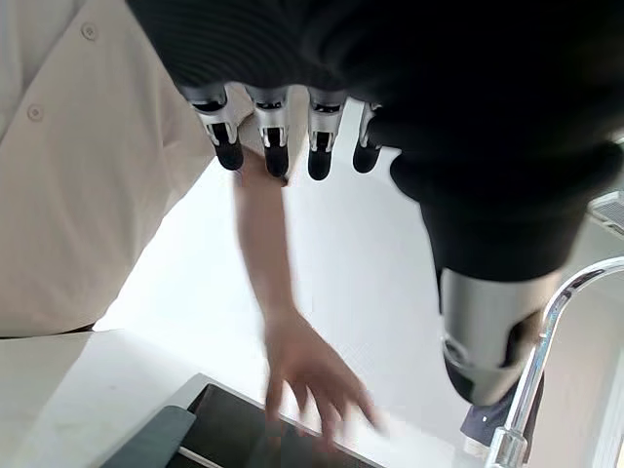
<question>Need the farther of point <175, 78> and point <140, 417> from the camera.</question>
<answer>Point <140, 417></answer>
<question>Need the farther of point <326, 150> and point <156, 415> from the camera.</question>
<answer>Point <156, 415></answer>
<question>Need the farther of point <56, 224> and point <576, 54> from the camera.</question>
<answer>Point <56, 224></answer>
